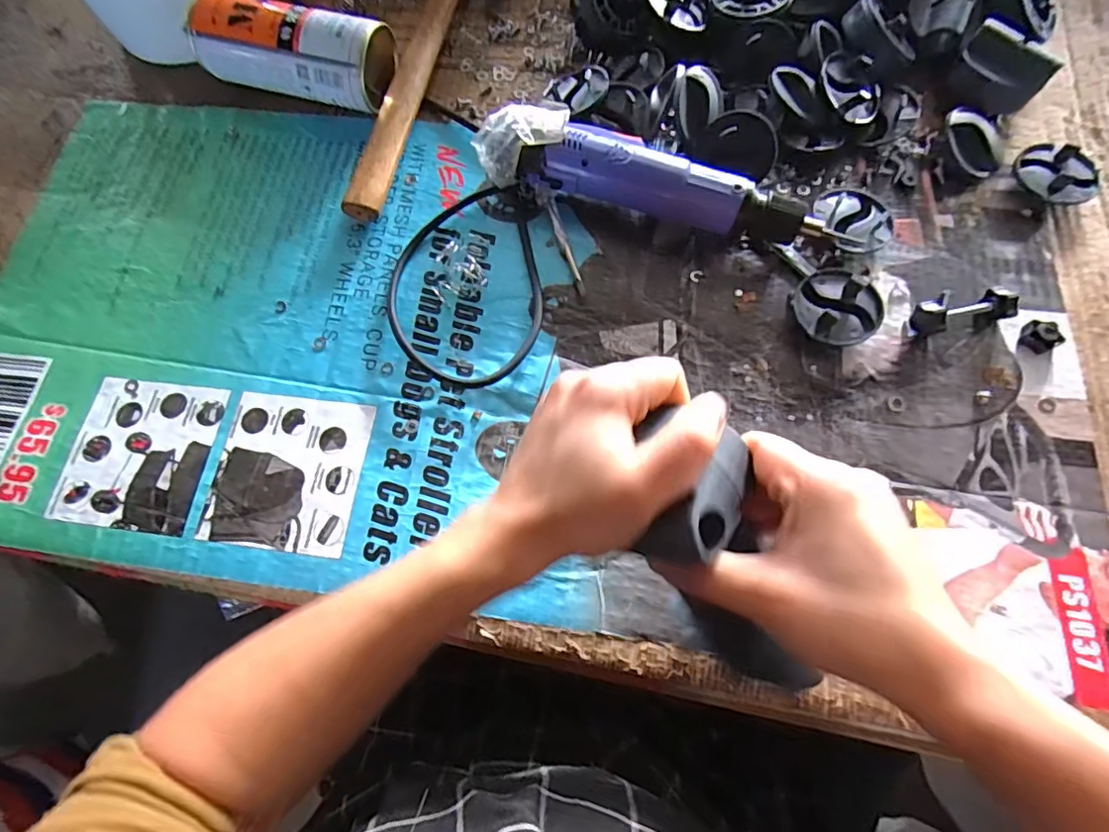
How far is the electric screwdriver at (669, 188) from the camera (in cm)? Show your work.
Edges: (477, 153), (861, 239)
Real span across the view ≈ 29.1 cm
Span in the image = √((861 − 477)² + (239 − 153)²) = 394 px
Focal length ≈ 560 px
Distance = focal length × real span ÷ span in the image = 560 × 29.1 ÷ 394 = 41.4 cm
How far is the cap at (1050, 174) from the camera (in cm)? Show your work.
Edges: (1012, 174), (1099, 174)
Real span across the view ≈ 6.6 cm
Span in the image = 1099 − 1012 = 87 px
Distance = focal length × real span ÷ span in the image = 560 × 6.6 ÷ 87 = 42.5 cm
